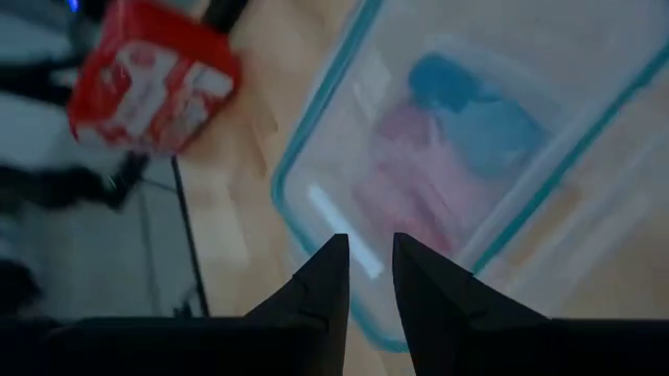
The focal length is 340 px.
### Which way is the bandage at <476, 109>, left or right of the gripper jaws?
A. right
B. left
A

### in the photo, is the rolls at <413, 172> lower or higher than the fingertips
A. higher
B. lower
A

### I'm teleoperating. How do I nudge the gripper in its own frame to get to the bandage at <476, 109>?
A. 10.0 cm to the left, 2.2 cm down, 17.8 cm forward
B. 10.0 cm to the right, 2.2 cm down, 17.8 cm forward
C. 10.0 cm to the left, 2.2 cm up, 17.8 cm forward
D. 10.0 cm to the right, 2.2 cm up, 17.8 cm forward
D

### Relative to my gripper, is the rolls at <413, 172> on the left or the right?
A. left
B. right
B

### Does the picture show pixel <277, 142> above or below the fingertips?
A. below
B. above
B

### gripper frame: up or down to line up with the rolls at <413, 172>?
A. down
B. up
A

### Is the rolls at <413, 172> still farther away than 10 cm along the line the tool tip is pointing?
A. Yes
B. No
A

